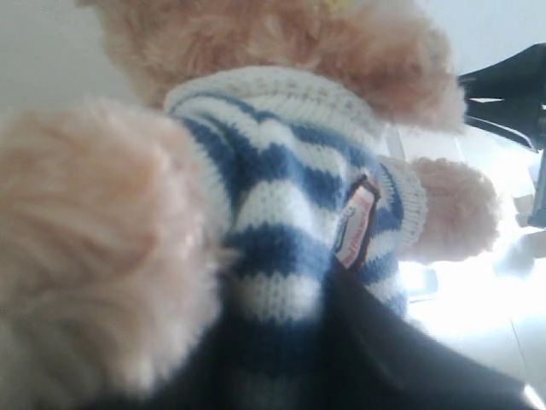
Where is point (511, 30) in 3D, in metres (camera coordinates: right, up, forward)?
(0.480, 0.311, 0.848)

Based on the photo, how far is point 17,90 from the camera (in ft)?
0.724

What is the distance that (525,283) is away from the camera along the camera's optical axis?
0.989 m

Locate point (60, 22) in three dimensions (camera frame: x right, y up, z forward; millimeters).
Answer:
(-125, 96, 251)

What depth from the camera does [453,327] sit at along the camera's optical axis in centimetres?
56.0

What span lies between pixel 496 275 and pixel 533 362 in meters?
0.183

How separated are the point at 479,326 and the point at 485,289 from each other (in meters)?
0.111

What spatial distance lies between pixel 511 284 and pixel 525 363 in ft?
0.551

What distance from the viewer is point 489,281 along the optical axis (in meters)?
0.761

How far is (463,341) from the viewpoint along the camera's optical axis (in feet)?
1.867

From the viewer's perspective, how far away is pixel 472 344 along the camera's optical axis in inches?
23.23

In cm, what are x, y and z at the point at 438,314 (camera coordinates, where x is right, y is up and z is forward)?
(21.2, -16.3, 53.6)

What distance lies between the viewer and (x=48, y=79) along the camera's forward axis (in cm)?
23.4

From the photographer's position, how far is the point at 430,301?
0.528m

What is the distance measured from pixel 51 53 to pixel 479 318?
0.671 m

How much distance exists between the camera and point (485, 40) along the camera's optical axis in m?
0.856
